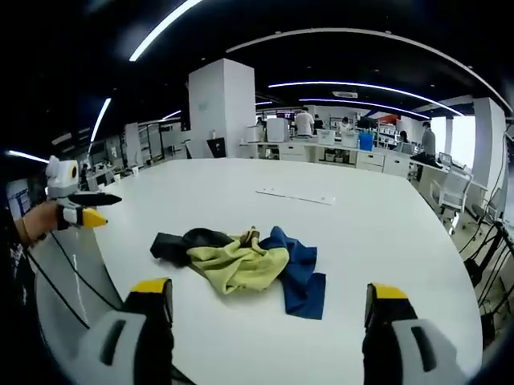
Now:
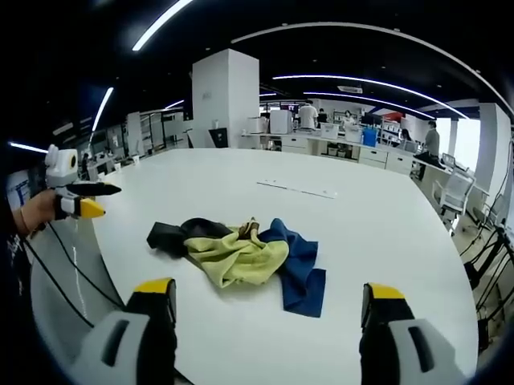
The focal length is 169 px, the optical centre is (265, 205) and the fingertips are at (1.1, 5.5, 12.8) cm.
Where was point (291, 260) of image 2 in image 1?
[292, 265]
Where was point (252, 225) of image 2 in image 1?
[253, 234]
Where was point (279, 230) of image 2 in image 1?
[279, 237]
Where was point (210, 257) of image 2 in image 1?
[213, 265]
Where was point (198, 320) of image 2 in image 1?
[202, 325]
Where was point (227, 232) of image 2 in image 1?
[229, 241]
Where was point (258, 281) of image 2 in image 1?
[260, 286]
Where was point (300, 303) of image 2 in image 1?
[302, 307]
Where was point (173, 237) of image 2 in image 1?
[176, 246]
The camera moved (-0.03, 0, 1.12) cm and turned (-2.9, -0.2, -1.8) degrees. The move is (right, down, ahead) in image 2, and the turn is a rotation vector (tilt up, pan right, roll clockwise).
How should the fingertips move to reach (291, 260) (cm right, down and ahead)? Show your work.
Same point in image 1: (292, 265)
Lens distortion: small
With the camera's turn undone = (292, 265) rotated by (2.9, 0.2, 1.8) degrees = (290, 256)
Parallax in y = 256 − 260 = -4 px, too small to triangulate
Depth ≈ 27.7 cm
Right of the camera ≈ 4.5 cm
Down from the camera ≈ 9.5 cm
From the fingertips = (right, down, depth) − fingertips = (4.5, 9.5, 27.7) − (1.1, 5.5, 12.8) = (3.4, 4.0, 14.9) cm
Between the fingers? no
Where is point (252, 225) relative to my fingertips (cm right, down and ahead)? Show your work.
Same point in image 1: (253, 234)
Lens distortion: small
With the camera's turn undone = (253, 234) rotated by (2.9, 0.2, 1.8) degrees = (253, 225)
Parallax in x = 253 − 252 = 1 px, too small to triangulate
Depth ≈ 31.2 cm
Right of the camera = (x − centre x) × depth ÷ focal length = (252 − 265) × 31.2 ÷ 169 = -2.4 cm
Down from the camera = (y − centre y) × depth ÷ focal length = (225 − 205) × 31.2 ÷ 169 = 3.7 cm
From the fingertips = (right, down, depth) − fingertips = (-2.4, 3.7, 31.2) − (1.1, 5.5, 12.8) = (-3.5, -1.8, 18.4) cm
Between the fingers? no
